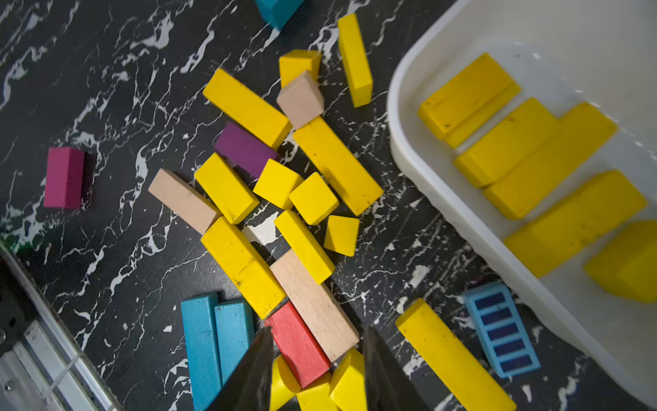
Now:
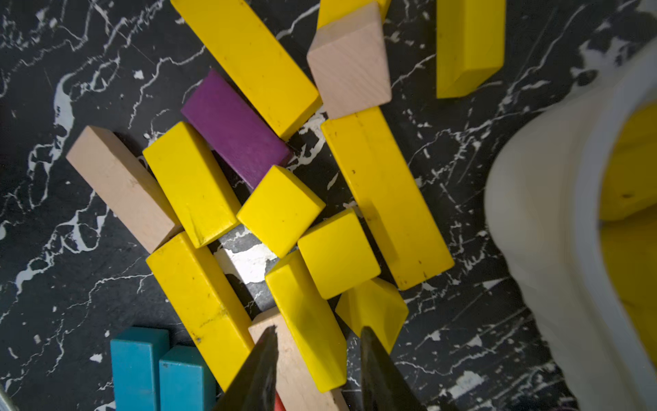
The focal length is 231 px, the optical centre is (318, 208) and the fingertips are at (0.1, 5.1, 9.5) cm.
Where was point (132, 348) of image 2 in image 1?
[195, 303]
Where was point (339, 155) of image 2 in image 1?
[305, 148]
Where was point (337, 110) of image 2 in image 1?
[299, 124]
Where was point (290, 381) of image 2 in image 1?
[301, 294]
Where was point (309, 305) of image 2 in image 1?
[301, 231]
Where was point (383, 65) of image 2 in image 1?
[313, 95]
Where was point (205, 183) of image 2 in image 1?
[232, 182]
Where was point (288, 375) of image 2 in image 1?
[299, 291]
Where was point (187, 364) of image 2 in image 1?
[233, 304]
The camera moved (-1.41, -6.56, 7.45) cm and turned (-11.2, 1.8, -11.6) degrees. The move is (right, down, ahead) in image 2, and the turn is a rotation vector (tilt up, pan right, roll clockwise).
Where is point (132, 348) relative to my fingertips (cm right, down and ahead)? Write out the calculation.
In image 1: (195, 303)
Lens distortion: small
Without the rotation = (195, 303) rotated by (11.2, -1.8, 11.6) degrees = (180, 229)
Parallax in y = 229 - 348 = -119 px
Pixels from centre = 229 - 208 = 21 px
Depth = (focal length * move down - pixels from centre * move ahead) / parallax = (231 * (-6.56) - 21 * 7.45) / (-119) = (-1515.36 - 156.45) / (-119) = -1671.81 / (-119) = 14.0 cm
Right of the camera ≈ -11.3 cm
Down from the camera ≈ 7.9 cm
From the fingertips = (right, down, depth) - fingertips = (-11.3, 7.9, 14.0) - (0.1, 5.1, 9.5) = (-11.4, 2.8, 4.5) cm
If I closed now, would that point be between the fingertips? no
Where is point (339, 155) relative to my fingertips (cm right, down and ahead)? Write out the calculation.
In image 1: (305, 148)
Lens distortion: small
Without the rotation = (305, 148) rotated by (11.2, -1.8, 11.6) degrees = (315, 94)
Parallax in y = 94 - 155 = -61 px
Pixels from centre = 94 - 208 = -114 px
Depth = (focal length * move down - pixels from centre * move ahead) / parallax = (231 * (-6.56) - (-114) * 7.45) / (-61) = (-1515.36 - (-849.3)) / (-61) = -666.06 / (-61) = 10.9 cm
Right of the camera = (x - centre x) * depth / focal length = (339 - 318) * 10.9 / 231 = 1.0 cm
Down from the camera = (y - centre y) * depth / focal length = (155 - 208) * 10.9 / 231 = -2.5 cm
From the fingertips = (right, down, depth) - fingertips = (1.0, -2.5, 10.9) - (0.1, 5.1, 9.5) = (0.9, -7.6, 1.4) cm
If I closed now, would that point be between the fingertips? no
